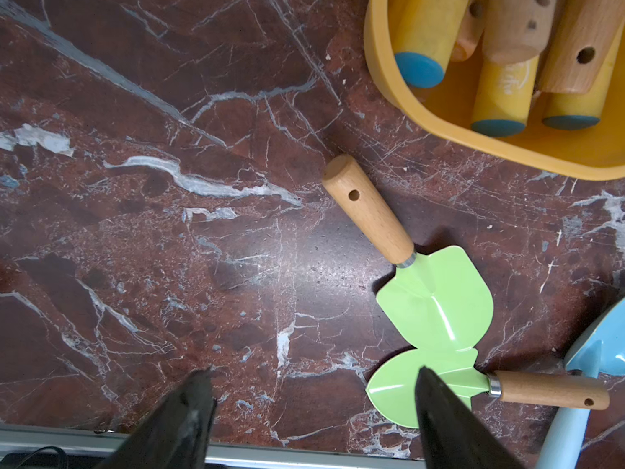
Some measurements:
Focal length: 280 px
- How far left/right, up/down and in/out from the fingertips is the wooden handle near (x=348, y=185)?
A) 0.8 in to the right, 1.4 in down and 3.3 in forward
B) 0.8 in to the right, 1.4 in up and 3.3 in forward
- B) 0.8 in to the right, 1.4 in up and 3.3 in forward
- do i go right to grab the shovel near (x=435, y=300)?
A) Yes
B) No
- A) Yes
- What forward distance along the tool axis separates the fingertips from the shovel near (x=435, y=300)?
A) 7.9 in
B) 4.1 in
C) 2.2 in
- B) 4.1 in
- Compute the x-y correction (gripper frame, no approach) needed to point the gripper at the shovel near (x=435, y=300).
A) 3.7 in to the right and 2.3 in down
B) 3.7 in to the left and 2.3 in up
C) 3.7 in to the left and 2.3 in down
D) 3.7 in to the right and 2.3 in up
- A) 3.7 in to the right and 2.3 in down
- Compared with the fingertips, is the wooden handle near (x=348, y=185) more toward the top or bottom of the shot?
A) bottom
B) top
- B) top
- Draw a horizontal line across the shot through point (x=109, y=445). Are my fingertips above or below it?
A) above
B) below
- A) above
